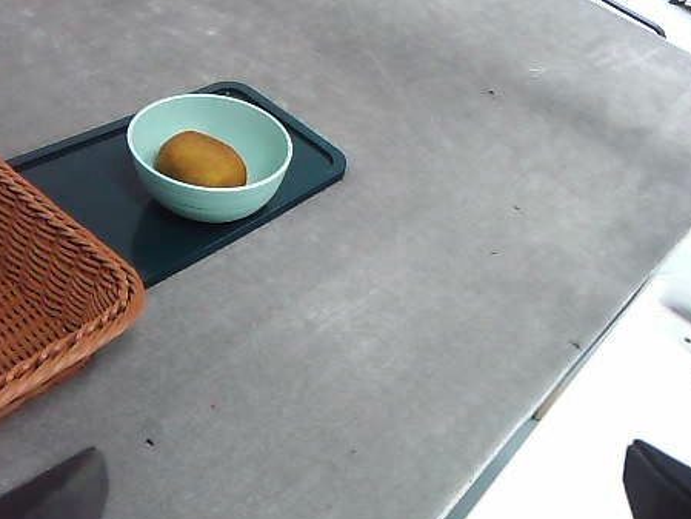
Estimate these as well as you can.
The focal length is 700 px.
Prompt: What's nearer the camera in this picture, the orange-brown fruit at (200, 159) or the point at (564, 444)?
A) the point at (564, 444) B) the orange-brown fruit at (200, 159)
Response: A) the point at (564, 444)

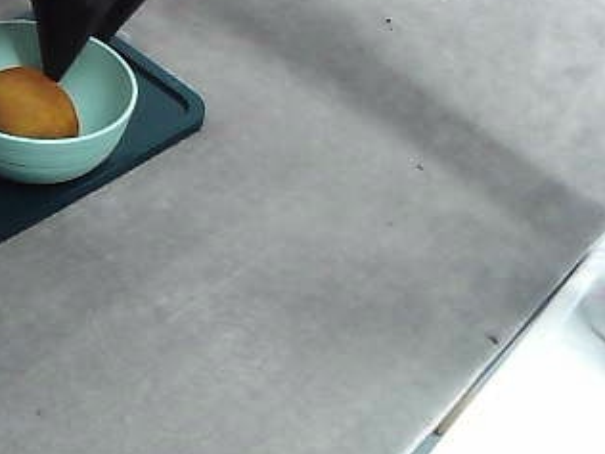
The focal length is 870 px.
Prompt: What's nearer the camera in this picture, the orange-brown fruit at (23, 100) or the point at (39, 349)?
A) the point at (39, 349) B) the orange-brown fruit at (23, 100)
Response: A) the point at (39, 349)

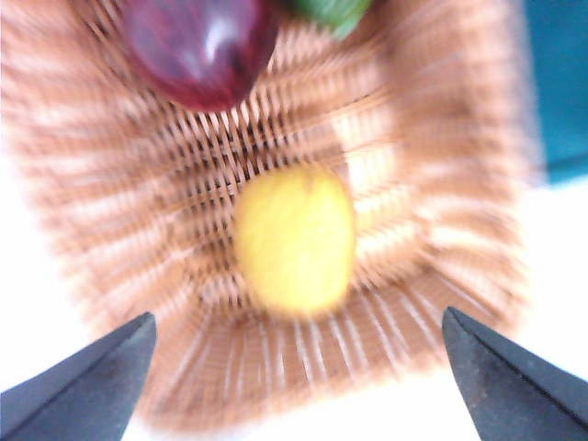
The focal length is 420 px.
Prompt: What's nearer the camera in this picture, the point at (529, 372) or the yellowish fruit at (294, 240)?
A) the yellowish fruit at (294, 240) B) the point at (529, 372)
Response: B) the point at (529, 372)

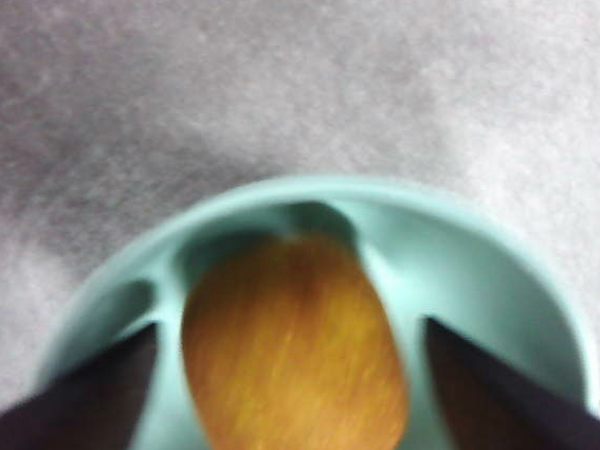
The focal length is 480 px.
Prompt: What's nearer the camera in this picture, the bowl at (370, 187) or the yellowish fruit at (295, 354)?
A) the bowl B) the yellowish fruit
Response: B) the yellowish fruit

